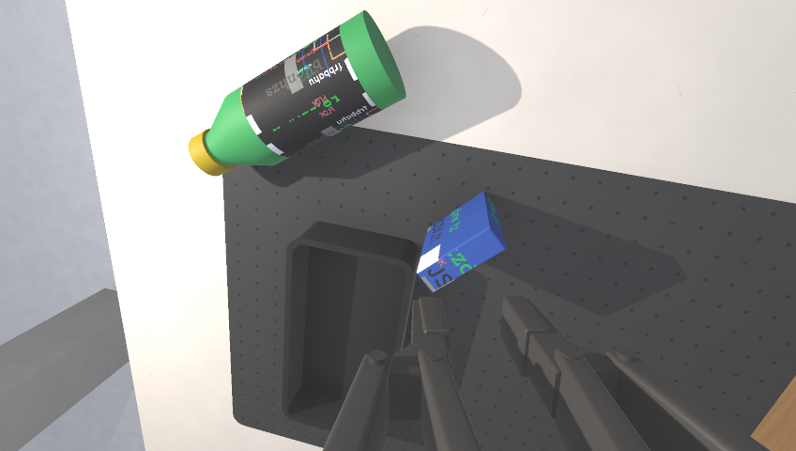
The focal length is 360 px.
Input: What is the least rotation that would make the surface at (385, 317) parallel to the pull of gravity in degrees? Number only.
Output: 90
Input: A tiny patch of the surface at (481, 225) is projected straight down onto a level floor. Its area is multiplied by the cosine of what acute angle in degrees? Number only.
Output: 90
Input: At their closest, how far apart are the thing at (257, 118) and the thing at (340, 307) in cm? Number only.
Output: 5.2
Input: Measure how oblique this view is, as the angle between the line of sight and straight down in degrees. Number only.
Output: 23
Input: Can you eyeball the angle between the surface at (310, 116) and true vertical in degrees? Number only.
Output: 62
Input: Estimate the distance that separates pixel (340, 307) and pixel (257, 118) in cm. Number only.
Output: 16.6
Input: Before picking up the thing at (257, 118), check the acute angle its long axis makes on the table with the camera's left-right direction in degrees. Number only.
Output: 26
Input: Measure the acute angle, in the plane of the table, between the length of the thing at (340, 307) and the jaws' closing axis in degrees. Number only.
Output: 82
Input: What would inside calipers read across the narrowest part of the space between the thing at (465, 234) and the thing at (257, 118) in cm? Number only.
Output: 8.1
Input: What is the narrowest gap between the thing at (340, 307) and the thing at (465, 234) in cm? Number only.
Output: 1.6
